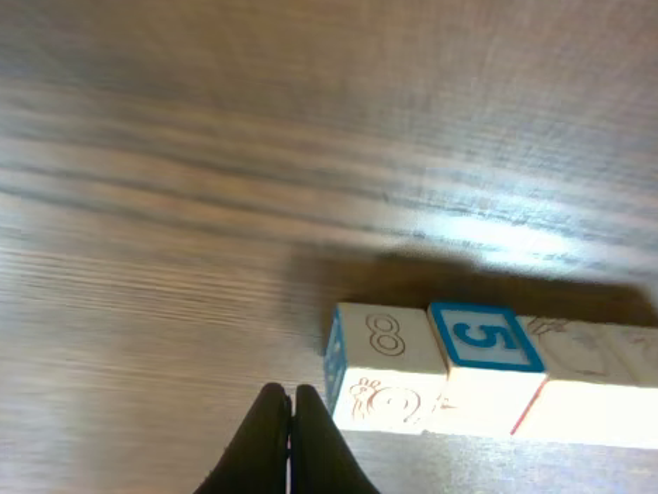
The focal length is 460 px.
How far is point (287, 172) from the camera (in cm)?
13.4
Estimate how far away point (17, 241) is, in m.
0.146
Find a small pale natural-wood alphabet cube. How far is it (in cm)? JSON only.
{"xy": [385, 373], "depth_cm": 13.4}
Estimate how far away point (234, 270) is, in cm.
15.3
